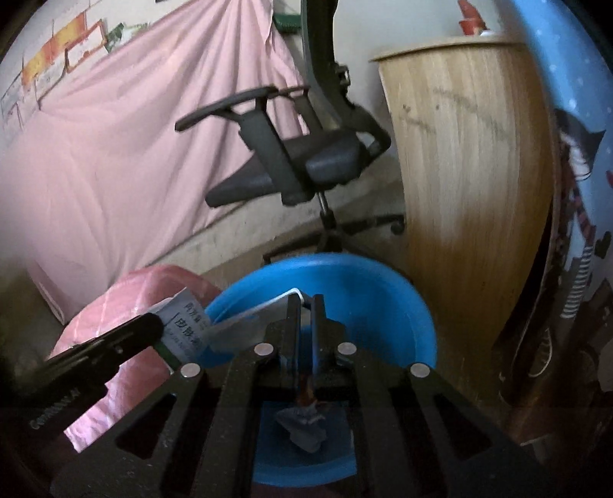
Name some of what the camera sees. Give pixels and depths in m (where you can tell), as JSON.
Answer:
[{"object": "flat grey wrapper", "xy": [245, 326]}, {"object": "blue basin", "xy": [383, 291], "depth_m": 0.231}]

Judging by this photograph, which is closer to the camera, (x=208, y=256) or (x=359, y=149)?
(x=359, y=149)

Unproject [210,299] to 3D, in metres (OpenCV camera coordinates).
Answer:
(-0.163, 0.100, 0.390)

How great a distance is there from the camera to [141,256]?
3.316 ft

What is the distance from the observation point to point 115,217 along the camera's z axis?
873mm

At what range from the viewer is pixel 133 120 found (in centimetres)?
73.4

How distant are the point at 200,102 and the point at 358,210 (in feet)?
3.100

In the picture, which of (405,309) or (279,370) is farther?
(405,309)

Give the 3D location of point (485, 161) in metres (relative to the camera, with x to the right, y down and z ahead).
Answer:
(0.315, -0.142, 0.292)

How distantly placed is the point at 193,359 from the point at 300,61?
119.8 centimetres

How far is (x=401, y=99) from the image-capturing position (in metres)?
0.401

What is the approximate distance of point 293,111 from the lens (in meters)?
0.958

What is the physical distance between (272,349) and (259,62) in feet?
3.666

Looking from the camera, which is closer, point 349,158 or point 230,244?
point 349,158

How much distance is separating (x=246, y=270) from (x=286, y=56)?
3.339 ft

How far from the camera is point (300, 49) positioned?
842mm

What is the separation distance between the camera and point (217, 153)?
93.2 cm

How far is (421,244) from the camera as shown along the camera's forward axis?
60.2 centimetres
